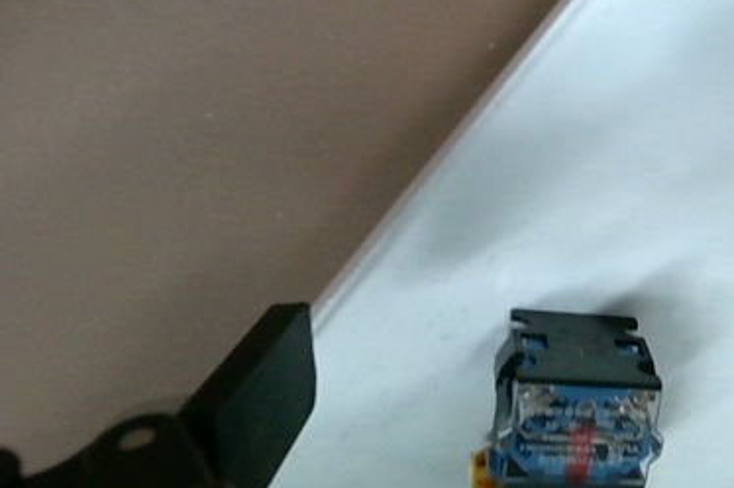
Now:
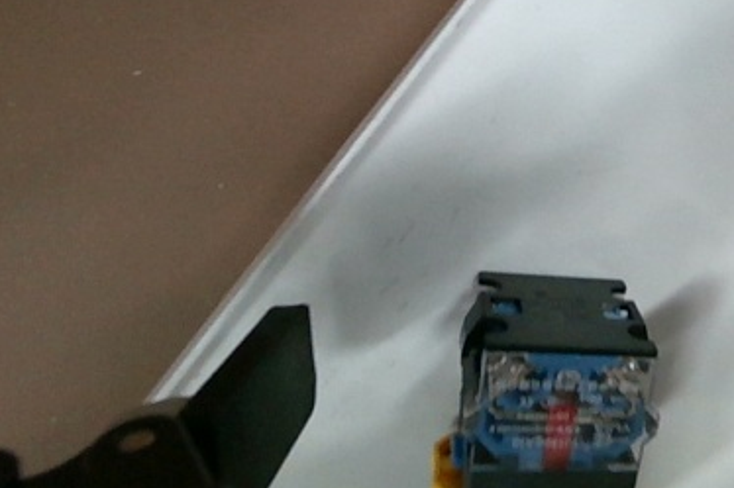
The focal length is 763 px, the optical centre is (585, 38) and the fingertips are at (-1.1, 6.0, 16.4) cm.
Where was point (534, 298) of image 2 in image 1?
[558, 334]
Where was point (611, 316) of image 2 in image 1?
[623, 352]
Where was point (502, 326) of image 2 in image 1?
[531, 360]
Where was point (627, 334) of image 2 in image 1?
[636, 369]
